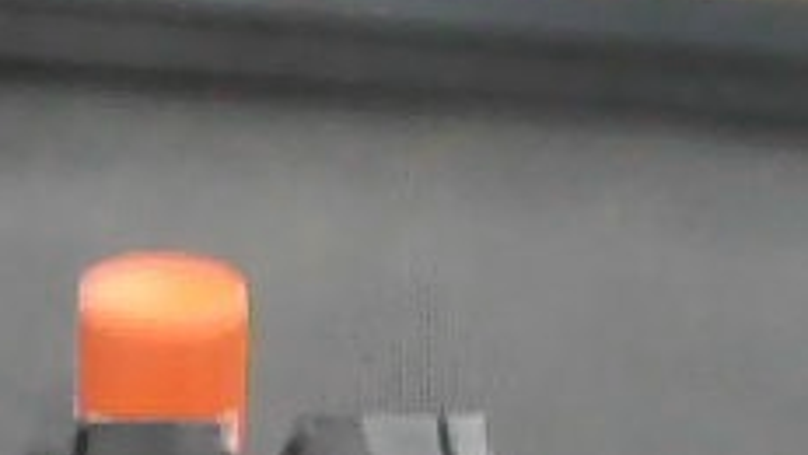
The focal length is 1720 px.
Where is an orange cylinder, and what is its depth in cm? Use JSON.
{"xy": [166, 316], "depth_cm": 43.9}
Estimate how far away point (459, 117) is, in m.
0.928
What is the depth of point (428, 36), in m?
0.946
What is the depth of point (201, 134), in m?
0.878
